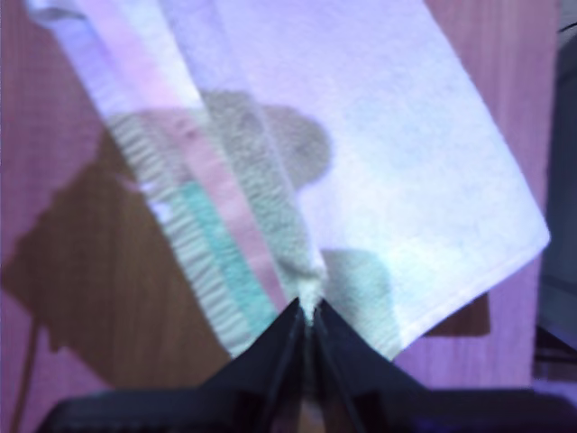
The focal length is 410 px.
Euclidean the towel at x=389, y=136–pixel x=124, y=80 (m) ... 0.11
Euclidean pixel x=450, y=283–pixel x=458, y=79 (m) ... 0.08
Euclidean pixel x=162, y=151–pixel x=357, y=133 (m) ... 0.08
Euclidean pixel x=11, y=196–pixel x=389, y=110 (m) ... 0.17
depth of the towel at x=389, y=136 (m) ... 0.17
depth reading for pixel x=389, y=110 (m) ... 0.17
